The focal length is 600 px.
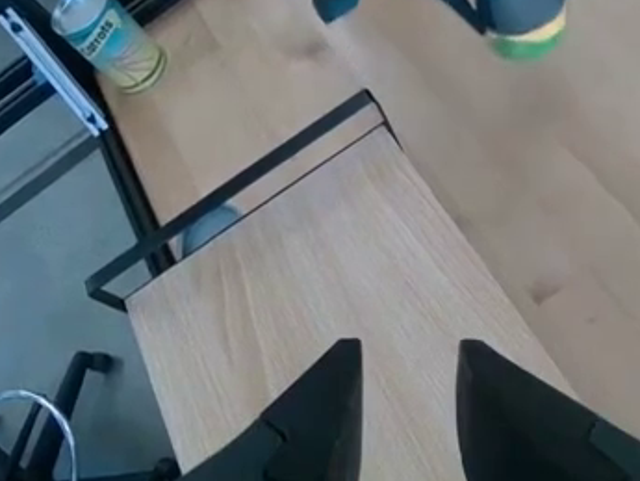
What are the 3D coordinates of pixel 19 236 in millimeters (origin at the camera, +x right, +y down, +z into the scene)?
(-919, -10, 1907)

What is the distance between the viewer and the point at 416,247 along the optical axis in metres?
0.32

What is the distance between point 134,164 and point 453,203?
349 millimetres

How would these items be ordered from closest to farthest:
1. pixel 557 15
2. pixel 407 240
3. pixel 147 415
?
pixel 407 240, pixel 557 15, pixel 147 415

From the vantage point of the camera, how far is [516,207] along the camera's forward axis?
1.530 ft

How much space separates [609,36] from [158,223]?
1.462 feet

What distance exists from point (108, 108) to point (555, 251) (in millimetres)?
518

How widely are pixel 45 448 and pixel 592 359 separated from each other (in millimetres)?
1404

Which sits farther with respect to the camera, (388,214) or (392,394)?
(388,214)

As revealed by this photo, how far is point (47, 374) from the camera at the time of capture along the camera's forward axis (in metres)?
1.64

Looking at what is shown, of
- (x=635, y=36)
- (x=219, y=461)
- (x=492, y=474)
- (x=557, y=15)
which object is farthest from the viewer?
(x=635, y=36)

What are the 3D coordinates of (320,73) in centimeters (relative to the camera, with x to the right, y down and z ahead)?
(0.1, -16.5, 60.0)

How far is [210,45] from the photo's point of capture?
2.234 feet

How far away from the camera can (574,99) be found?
0.48 metres

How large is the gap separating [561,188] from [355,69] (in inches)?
9.23

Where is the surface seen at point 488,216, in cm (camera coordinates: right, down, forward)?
(13.5, -1.9, 47.3)

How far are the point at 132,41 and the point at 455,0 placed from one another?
37.4 cm

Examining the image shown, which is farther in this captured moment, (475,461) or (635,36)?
(635,36)

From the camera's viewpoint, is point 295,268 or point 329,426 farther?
point 295,268

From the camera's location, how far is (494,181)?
482 millimetres

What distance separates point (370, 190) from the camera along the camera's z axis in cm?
34.9

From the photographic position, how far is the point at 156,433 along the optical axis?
1.43 m

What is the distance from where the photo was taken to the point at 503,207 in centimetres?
47.1
